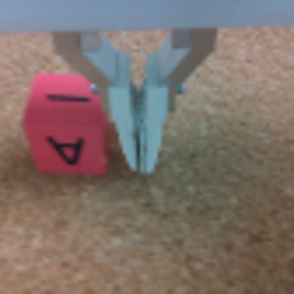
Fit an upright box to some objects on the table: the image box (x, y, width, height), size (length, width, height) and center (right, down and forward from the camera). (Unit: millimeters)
red block: [24, 74, 84, 101]; [37, 35, 37]; [-37, -10, 185] mm

